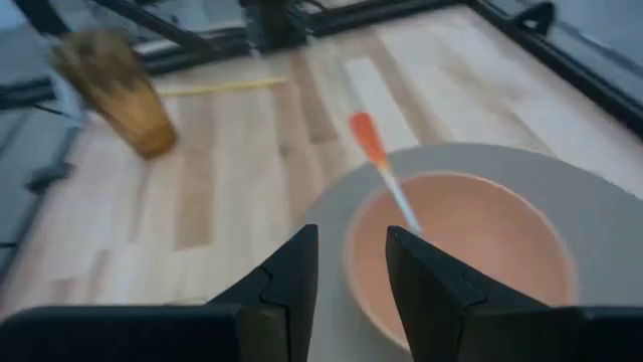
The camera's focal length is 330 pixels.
Which direction, left or right, aligns the end effector with the orange handle?
right
What's the approach distance from the fingertips to the orange handle? Answer in centimeters. Round it. Just the number.
27
